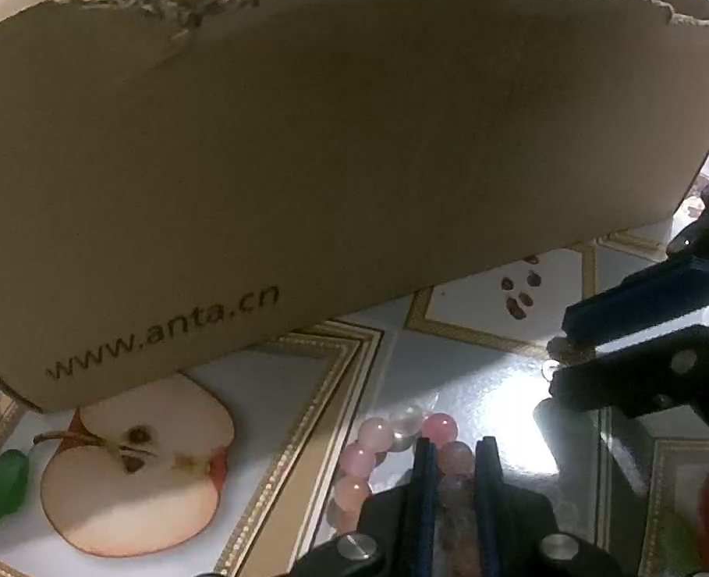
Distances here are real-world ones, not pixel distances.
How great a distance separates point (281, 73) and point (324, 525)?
0.107 m

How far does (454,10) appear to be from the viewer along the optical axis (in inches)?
3.64

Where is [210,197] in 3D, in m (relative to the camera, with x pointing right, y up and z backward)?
(-0.034, 0.021, -0.107)

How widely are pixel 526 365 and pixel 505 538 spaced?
8.0 cm

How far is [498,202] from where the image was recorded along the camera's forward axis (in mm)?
150

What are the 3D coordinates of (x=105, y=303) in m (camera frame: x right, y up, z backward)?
(-0.066, -0.002, -0.115)

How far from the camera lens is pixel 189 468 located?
12.4 centimetres

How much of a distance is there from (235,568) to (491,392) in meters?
0.091

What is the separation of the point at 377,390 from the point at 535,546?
0.076 meters

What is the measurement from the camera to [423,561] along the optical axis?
74 mm

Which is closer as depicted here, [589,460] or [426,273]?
[589,460]

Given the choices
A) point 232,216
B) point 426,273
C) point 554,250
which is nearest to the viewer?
point 232,216

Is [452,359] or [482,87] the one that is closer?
[482,87]

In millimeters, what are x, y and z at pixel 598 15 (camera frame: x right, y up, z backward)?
(61, 77, -103)

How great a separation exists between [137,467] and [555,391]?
127 millimetres

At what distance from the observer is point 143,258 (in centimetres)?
11.1

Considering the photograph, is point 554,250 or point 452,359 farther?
point 554,250

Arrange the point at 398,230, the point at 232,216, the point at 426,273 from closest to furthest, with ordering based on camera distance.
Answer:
1. the point at 232,216
2. the point at 398,230
3. the point at 426,273

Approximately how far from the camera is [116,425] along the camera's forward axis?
133mm

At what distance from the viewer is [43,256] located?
0.316ft

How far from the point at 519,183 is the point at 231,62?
0.325 feet

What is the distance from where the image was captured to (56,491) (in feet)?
0.383

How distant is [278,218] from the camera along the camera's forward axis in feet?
0.396
